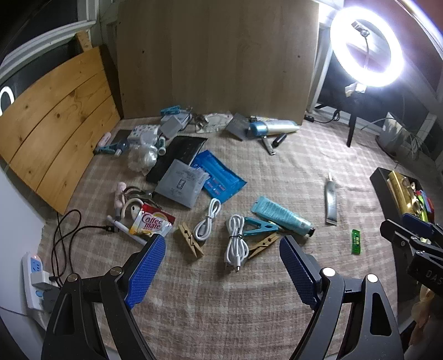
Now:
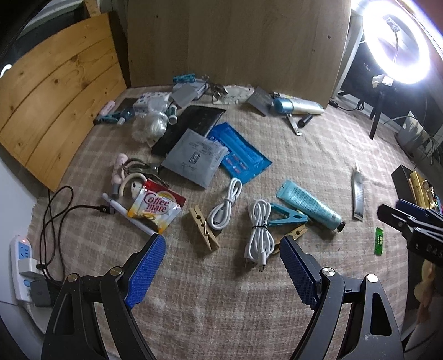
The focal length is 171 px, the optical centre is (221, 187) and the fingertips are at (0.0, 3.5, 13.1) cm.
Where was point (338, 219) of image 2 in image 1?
[308, 226]
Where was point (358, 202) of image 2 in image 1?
[331, 209]
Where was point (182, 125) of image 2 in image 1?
[169, 155]
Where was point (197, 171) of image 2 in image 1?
[183, 194]
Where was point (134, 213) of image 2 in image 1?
[134, 231]
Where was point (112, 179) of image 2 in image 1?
[115, 204]
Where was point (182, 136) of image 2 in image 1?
[170, 166]
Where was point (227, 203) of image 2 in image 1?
[207, 219]
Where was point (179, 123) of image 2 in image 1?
[167, 154]
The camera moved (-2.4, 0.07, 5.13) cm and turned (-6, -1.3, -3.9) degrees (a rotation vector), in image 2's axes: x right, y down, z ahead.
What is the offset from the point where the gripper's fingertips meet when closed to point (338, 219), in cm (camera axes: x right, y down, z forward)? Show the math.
In image 1: (308, 226)
Lens distortion: too large to triangulate
Depth by eye ≈ 19.4 cm
Right of the camera ≈ 16.3 cm
Down from the camera ≈ 4.5 cm
From the fingertips = (right, down, depth) − fingertips = (16.3, 4.5, 19.4) − (0.0, 3.5, 13.1) = (16.3, 1.0, 6.3) cm
Between the fingers? no
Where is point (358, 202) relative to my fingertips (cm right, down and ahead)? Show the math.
In image 1: (331, 209)
Lens distortion: too large to triangulate
Depth by eye ≈ 22.7 cm
Right of the camera ≈ 23.9 cm
Down from the camera ≈ 2.7 cm
From the fingertips = (right, down, depth) − fingertips = (23.9, 2.7, 22.7) − (0.0, 3.5, 13.1) = (23.9, -0.8, 9.6) cm
Between the fingers? no
